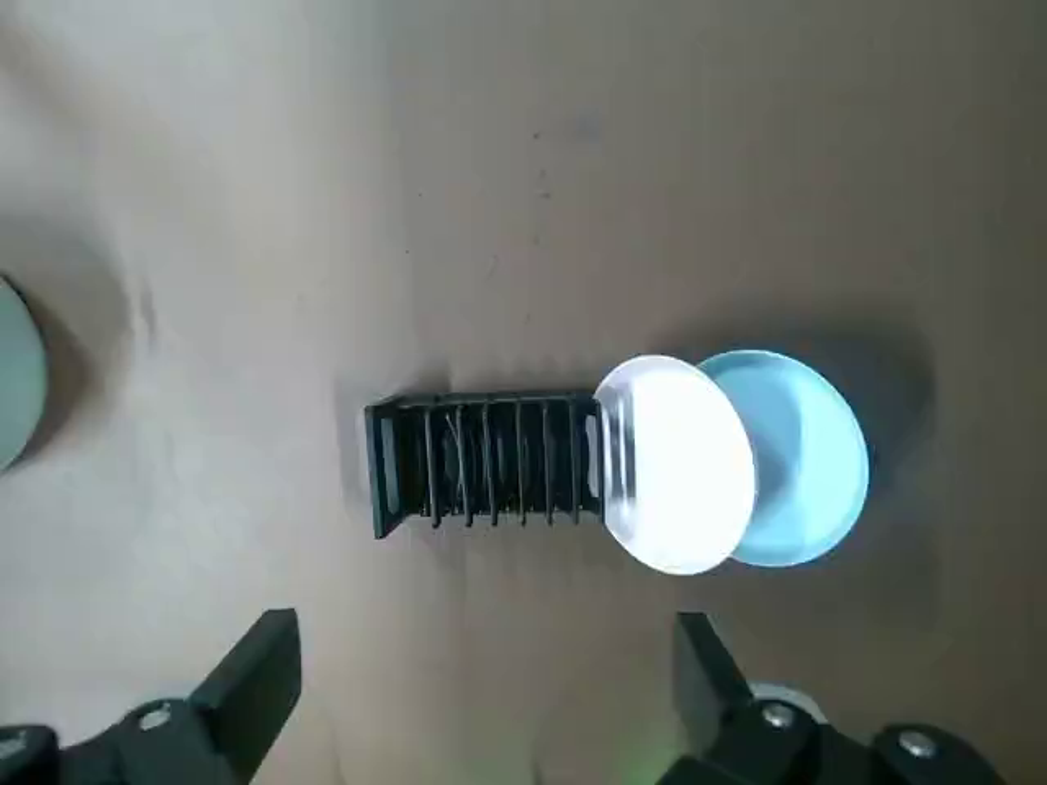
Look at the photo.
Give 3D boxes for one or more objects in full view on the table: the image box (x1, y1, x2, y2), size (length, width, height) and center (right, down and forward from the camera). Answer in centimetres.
- black dish rack: [365, 392, 604, 538]; [20.8, 12.0, 6.5]; [-3.1, 6.1, 59.5] cm

